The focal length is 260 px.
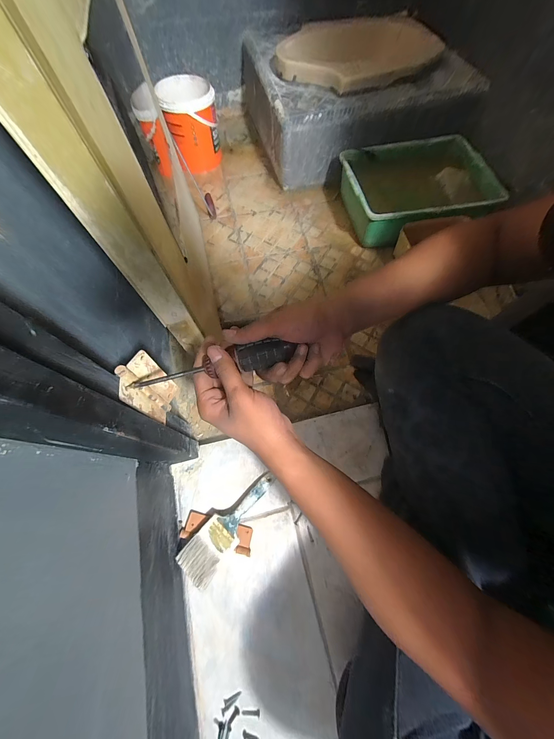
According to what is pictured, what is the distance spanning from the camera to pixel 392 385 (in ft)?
1.15

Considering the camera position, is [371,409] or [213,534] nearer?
[213,534]

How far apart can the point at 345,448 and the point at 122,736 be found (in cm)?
61.4

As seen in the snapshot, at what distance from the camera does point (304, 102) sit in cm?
73.1

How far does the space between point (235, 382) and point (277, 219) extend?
740mm

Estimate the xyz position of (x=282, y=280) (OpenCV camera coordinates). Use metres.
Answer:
(0.017, -0.252, 0.721)

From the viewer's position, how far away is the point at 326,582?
1.355ft

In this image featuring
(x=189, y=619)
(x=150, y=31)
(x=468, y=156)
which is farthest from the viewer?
(x=150, y=31)

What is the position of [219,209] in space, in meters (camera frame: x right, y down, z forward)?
(-0.191, -0.527, 0.841)

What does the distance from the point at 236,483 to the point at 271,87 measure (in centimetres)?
110.7

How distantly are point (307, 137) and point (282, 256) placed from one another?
1.116 ft

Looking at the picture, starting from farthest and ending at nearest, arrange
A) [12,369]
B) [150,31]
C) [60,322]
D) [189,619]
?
[150,31]
[189,619]
[60,322]
[12,369]

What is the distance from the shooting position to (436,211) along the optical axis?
643mm

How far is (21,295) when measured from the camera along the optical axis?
8.76 inches

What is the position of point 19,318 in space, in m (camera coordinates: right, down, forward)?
(-0.184, -0.036, 0.182)

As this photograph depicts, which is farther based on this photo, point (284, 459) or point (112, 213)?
point (284, 459)

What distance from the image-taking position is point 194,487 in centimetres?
48.0

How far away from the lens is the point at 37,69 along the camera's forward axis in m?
0.14

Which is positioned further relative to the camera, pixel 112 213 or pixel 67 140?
pixel 112 213

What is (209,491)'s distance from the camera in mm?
478

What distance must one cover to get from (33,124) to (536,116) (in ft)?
3.44

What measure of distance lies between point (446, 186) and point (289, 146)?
456 millimetres

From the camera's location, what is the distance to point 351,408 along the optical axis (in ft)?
1.82
